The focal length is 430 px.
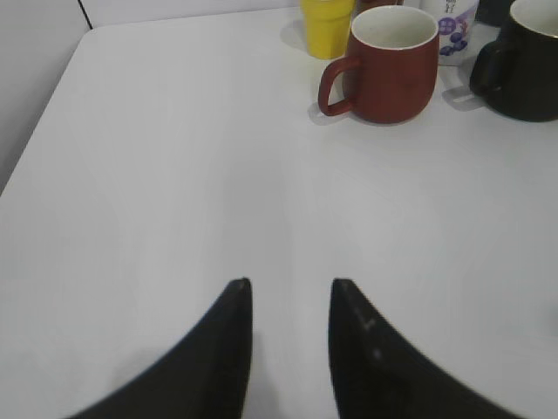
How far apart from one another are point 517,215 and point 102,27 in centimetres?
57.3

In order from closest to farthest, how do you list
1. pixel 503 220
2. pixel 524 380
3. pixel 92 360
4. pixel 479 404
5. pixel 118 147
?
pixel 479 404 → pixel 524 380 → pixel 92 360 → pixel 503 220 → pixel 118 147

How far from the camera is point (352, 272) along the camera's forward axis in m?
0.316

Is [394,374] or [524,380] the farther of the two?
[524,380]

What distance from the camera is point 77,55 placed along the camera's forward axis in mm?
565

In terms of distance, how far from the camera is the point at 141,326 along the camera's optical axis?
301 millimetres

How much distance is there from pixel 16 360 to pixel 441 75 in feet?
1.526

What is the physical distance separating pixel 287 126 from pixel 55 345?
274 mm

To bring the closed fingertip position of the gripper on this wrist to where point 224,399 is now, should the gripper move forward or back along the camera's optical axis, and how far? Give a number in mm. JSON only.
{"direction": "back", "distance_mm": 43}

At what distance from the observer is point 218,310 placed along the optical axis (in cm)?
9.7

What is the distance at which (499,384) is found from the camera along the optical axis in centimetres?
25.7

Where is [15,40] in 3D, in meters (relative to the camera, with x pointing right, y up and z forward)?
(-0.297, 0.173, 0.486)

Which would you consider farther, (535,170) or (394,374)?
(535,170)

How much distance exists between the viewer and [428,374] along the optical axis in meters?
0.074

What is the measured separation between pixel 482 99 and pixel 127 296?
380 millimetres

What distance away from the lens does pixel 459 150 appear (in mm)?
392

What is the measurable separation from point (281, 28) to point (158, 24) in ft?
0.577

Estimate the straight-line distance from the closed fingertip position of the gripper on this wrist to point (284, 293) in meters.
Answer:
0.192

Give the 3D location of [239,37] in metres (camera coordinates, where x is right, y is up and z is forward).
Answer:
(-0.052, 0.205, 0.562)

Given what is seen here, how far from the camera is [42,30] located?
525mm

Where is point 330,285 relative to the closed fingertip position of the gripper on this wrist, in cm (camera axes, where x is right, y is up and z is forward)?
(3.4, -3.3, 19.0)

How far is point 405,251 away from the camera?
324 millimetres

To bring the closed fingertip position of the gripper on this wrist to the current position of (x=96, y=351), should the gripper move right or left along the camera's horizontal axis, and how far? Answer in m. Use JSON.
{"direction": "left", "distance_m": 0.125}

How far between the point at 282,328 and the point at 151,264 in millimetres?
117

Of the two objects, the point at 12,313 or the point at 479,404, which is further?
the point at 12,313

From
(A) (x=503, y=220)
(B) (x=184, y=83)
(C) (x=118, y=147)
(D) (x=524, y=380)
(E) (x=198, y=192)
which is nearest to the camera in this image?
(D) (x=524, y=380)

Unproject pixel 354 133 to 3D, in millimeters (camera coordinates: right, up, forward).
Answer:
(74, 60, 419)
